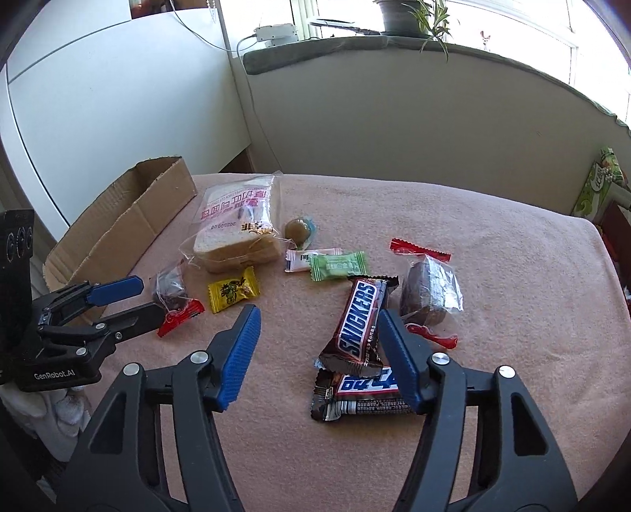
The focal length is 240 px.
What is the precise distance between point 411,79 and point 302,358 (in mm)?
624

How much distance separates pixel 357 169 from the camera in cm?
69.1

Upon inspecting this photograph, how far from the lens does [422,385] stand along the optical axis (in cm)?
6.4

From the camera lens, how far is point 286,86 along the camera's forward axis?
0.57 m

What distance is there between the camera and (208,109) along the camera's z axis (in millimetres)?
544

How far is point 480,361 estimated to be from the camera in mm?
123

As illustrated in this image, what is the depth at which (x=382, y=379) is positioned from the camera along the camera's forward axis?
0.391 ft

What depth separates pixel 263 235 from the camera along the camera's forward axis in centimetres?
18.9

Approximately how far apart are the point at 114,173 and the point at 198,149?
261 millimetres

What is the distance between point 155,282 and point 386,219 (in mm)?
224

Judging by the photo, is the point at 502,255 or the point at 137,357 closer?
the point at 137,357

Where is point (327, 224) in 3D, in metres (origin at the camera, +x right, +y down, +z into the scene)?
(0.010, -0.024, 0.237)

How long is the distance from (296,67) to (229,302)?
0.63 meters

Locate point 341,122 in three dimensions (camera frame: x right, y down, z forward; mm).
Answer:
(68, -348, 603)

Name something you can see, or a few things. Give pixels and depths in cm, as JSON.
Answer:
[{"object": "white candy", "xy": [303, 259], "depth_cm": 20.6}, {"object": "green candy", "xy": [337, 266], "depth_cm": 19.4}, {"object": "round brown sweet", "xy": [298, 229], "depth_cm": 21.6}]

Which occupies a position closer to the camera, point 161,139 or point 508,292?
point 508,292

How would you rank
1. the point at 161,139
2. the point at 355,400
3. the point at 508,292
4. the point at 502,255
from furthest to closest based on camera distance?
the point at 161,139, the point at 502,255, the point at 508,292, the point at 355,400

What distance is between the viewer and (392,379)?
0.12 metres
